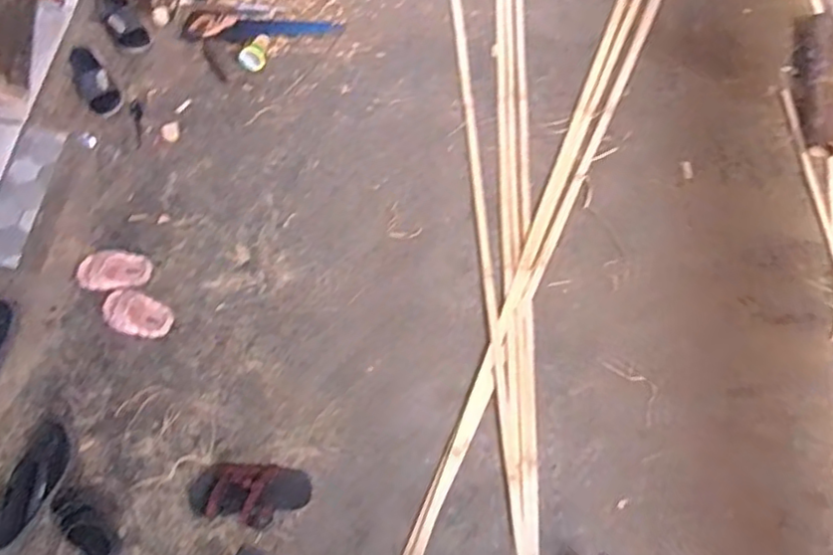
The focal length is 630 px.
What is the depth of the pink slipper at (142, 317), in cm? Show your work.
Edges: (105, 298), (170, 330)
Physical span across the view ≈ 18.0 cm
Span in the image = sqrt((170 - 105)^2 + (330 - 298)^2) = 72 px
Depth = focal length * physical span / span in the image = 630 * 18.0 / 72 = 157.5 cm
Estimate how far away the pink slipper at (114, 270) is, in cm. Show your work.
Edges: (76, 270), (153, 270)
Physical span across the view ≈ 19.8 cm
Span in the image = 153 - 76 = 77 px
Depth = focal length * physical span / span in the image = 630 * 19.8 / 77 = 162.0 cm
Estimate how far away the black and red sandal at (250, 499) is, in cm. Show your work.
Edges: (188, 493), (312, 496)
Physical span across the view ≈ 27.4 cm
Span in the image = sqrt((312 - 188)^2 + (496 - 493)^2) = 124 px
Depth = focal length * physical span / span in the image = 630 * 27.4 / 124 = 139.2 cm
